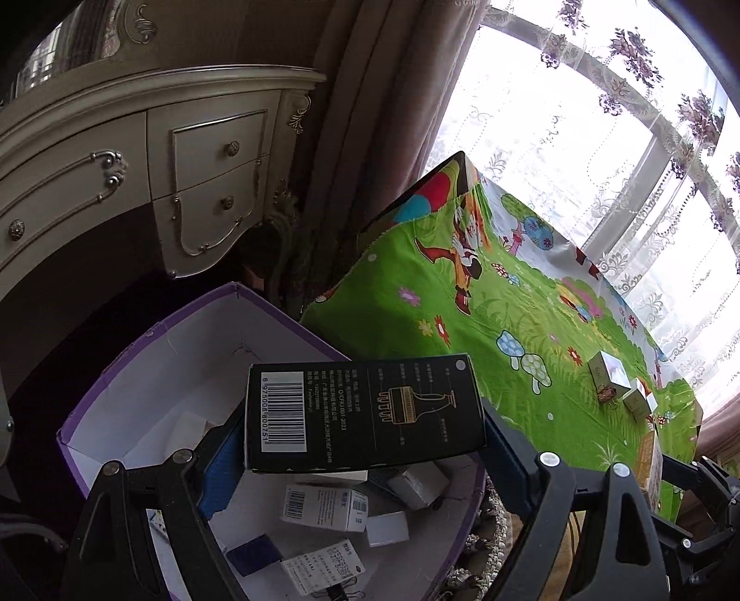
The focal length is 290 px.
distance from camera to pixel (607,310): 53 cm
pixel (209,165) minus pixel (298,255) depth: -39 cm
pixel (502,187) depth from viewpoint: 64 cm
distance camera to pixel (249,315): 28 cm
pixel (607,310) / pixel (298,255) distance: 84 cm
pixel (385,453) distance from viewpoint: 9 cm
